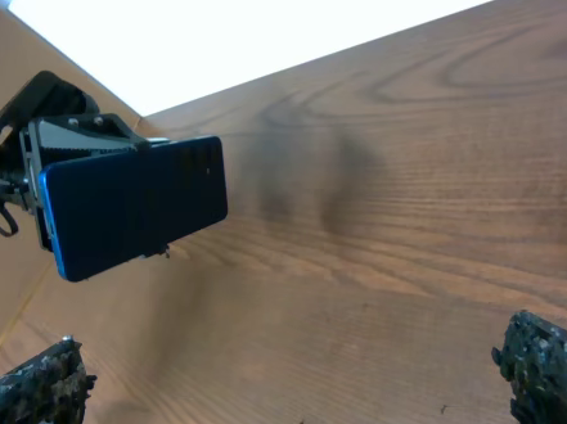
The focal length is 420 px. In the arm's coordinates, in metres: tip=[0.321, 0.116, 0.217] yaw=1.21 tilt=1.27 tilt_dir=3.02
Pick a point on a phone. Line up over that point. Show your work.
Phone: pixel (130, 199)
Spot straight below the gripper: below the image
Offset right in the image ≈ -0.134 m
Offset up in the image ≈ 0.148 m
Image right, in the arm's axes = (cos(yaw), sin(yaw)) = (cos(1.21), sin(1.21)) = (0.353, 0.936)
Image up, in the arm's axes = (-sin(yaw), cos(yaw)) = (-0.936, 0.353)
Move = offset right × image right + offset up × image up = -0.134 × (0.353, 0.936) + 0.148 × (-0.936, 0.353) = (-0.186, -0.073) m
Goal = tip + move = (0.321, 0.116) + (-0.186, -0.073) = (0.135, 0.043) m
Distance to move = √((-0.186)² + (-0.073)²) = 0.200 m
Lined up before moving (within 0.02 m)? 0.200 ≥ 0.02, so no
